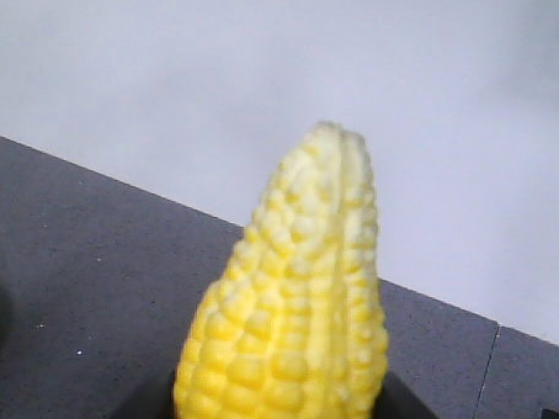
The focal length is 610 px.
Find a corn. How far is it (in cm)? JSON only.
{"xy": [281, 371], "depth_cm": 9.1}
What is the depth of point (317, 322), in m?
0.094
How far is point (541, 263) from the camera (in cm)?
65.8
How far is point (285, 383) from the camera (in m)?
0.090
